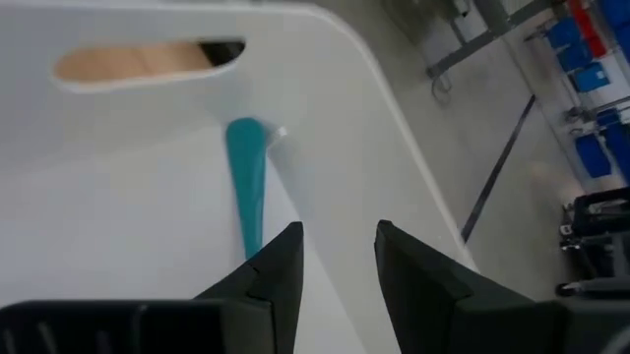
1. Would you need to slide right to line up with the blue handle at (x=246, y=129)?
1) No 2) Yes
1) No
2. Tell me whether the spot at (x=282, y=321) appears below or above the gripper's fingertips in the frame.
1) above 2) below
2) below
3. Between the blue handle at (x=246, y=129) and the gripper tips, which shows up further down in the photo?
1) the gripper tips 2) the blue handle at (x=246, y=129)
1) the gripper tips
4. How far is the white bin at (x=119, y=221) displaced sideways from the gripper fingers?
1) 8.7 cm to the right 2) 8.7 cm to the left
2) 8.7 cm to the left
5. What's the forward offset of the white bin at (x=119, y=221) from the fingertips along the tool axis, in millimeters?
15 mm
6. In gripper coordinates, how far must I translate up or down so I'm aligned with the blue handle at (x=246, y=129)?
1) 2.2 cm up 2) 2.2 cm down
1) 2.2 cm up
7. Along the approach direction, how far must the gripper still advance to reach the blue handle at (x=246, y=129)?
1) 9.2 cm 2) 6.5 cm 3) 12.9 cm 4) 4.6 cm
2) 6.5 cm
